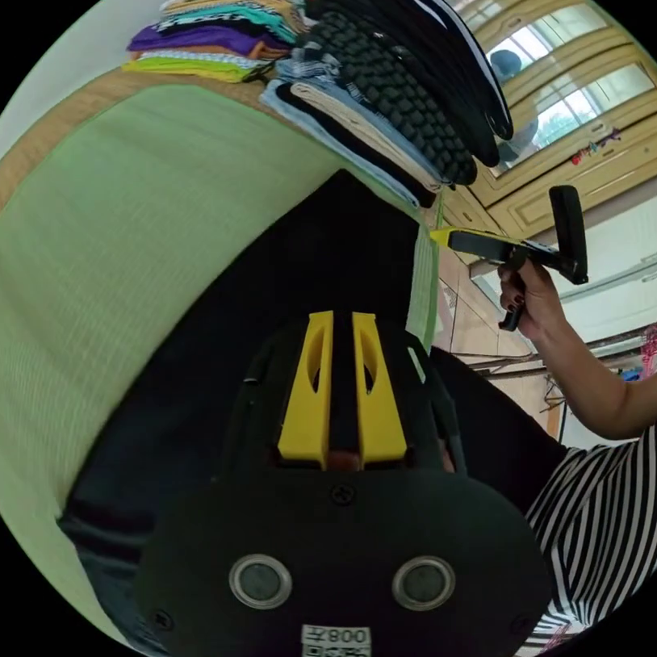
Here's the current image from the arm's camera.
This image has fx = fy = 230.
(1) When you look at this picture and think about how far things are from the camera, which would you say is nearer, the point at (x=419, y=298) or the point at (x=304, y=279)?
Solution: The point at (x=304, y=279), it seems.
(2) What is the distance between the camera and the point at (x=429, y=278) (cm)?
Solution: 35.8 cm.
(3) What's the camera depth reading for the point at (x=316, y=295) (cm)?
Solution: About 26.8 cm from the camera.
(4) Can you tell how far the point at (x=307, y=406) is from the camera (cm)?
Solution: About 7.6 cm from the camera.
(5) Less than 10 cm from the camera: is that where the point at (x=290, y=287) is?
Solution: no
